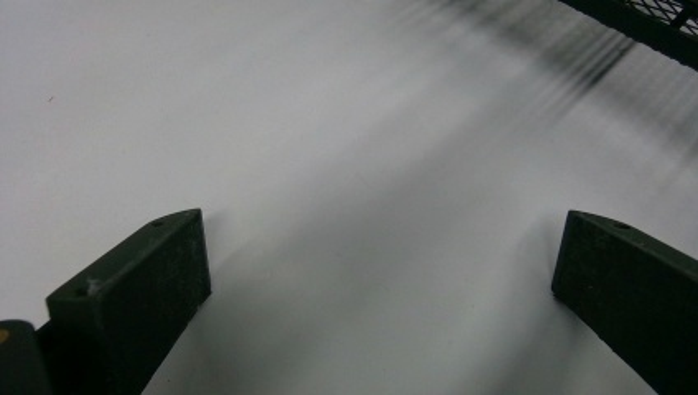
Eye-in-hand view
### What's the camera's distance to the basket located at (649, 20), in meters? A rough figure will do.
The depth is 0.10 m.

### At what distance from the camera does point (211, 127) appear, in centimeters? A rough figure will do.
I'd say 13 cm.

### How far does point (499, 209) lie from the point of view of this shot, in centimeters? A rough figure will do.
11 cm or so.

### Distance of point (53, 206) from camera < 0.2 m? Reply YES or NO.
YES

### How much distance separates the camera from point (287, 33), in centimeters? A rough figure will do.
Around 15 cm.

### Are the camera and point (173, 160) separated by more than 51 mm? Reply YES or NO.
YES

